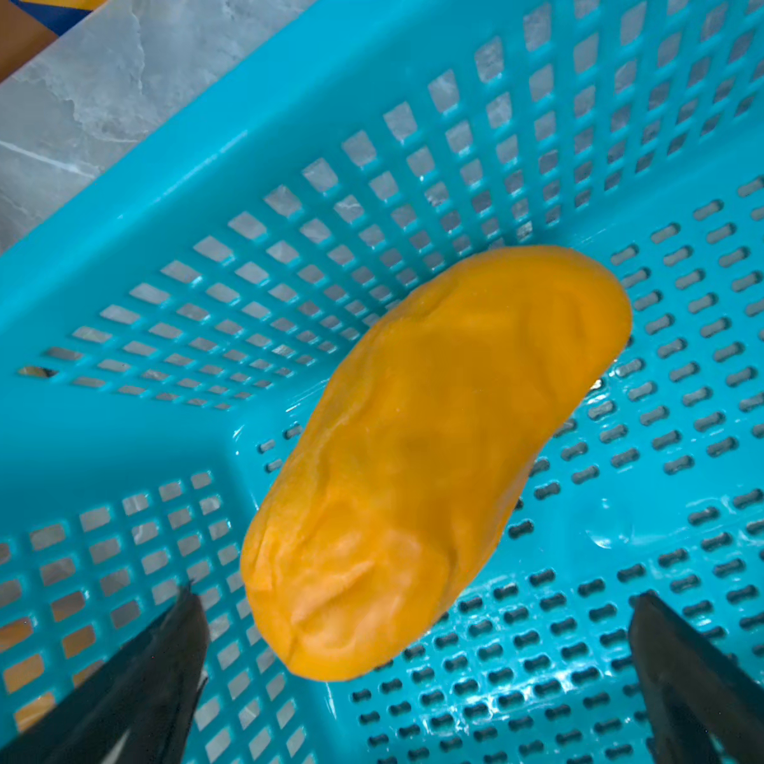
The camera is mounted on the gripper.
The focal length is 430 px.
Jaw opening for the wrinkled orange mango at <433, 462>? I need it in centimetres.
6.7 cm
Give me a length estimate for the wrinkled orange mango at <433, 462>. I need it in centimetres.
14.3 cm
